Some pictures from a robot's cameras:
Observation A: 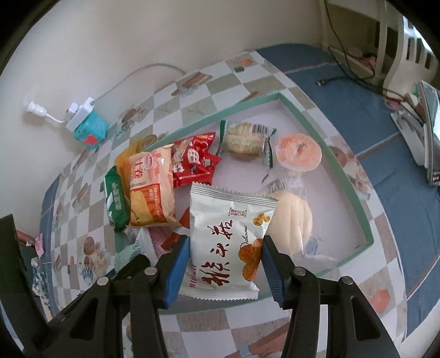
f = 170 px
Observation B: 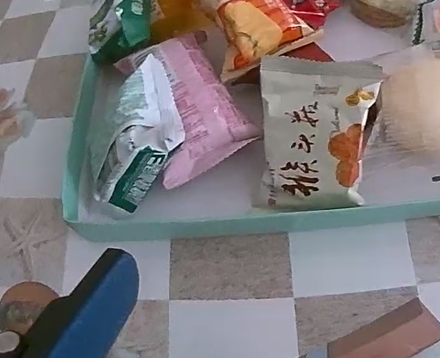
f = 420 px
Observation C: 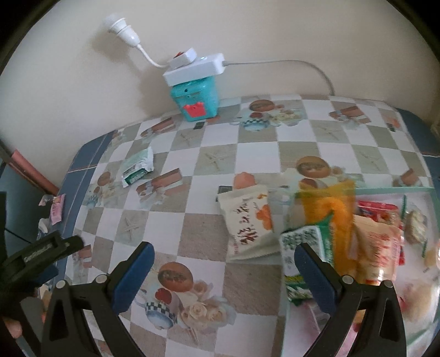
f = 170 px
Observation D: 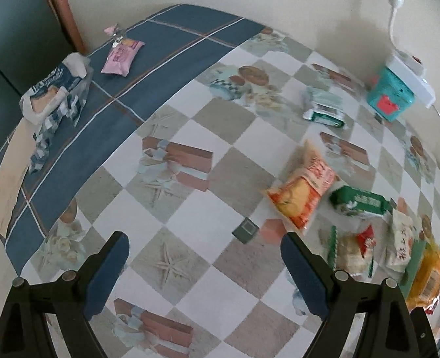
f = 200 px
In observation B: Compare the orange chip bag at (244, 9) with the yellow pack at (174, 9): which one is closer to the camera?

Comparing the orange chip bag at (244, 9) and the yellow pack at (174, 9), the smaller distance from the camera belongs to the orange chip bag.

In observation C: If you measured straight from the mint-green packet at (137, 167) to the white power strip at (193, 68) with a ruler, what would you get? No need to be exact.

The Euclidean distance from the mint-green packet at (137, 167) to the white power strip at (193, 68) measures 0.20 m.

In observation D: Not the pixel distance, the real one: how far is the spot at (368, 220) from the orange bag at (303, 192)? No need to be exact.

Going straight from the spot at (368, 220) to the orange bag at (303, 192) covers 0.14 m.

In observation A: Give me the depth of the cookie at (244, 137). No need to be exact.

The cookie at (244, 137) appears at a camera distance of 0.20 m.

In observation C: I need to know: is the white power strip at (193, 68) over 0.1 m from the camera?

yep

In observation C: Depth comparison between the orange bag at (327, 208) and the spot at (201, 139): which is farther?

Seen from the camera, of the orange bag at (327, 208) and the spot at (201, 139) the further one is the spot at (201, 139).

